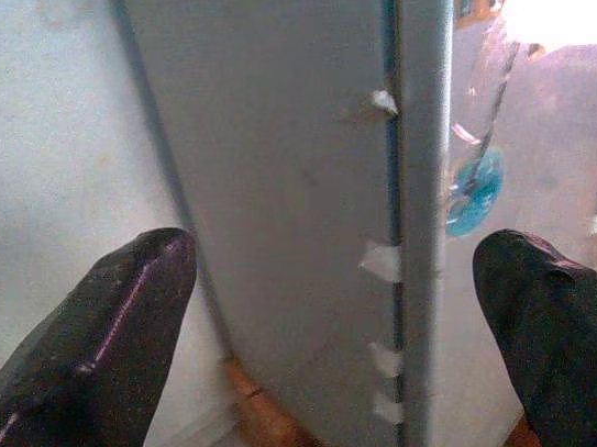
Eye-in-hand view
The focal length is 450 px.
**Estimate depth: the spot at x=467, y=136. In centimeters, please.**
31.5 centimeters

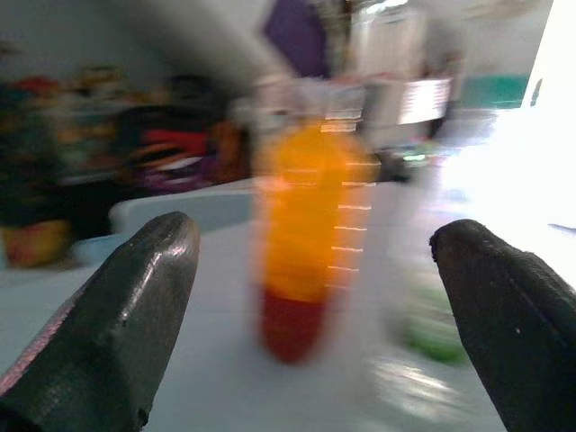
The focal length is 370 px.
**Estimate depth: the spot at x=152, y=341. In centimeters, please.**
6.9 centimeters

